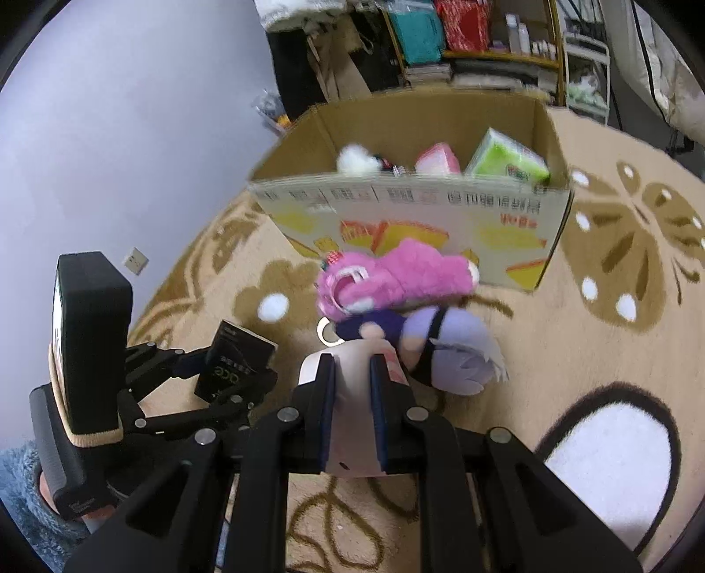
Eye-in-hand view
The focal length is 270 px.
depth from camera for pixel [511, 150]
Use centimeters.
Approximately 14.7cm.
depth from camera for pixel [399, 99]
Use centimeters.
Approximately 22.0cm.
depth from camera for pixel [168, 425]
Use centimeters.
Approximately 9.9cm.
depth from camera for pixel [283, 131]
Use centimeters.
Approximately 107.4cm.
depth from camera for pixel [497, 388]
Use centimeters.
Approximately 16.6cm.
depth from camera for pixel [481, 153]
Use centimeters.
Approximately 16.6cm.
